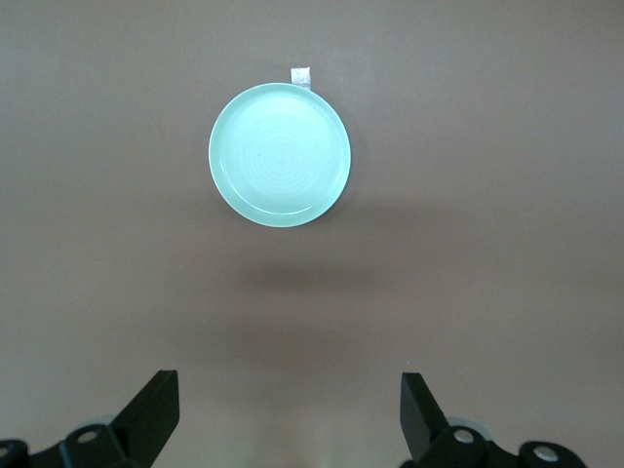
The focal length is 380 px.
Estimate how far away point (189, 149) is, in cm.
50.7
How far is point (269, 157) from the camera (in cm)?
50.5
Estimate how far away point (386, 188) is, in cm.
51.5
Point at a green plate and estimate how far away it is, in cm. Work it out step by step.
Location: (278, 146)
Edge pixels: (279, 83), (279, 226)
Apparent span = 226 - 83 = 143 px
Actual span ~ 18.6 cm
Distance from the camera = focal length * actual span / apparent span = 380 * 18.6 / 143 = 49.4 cm
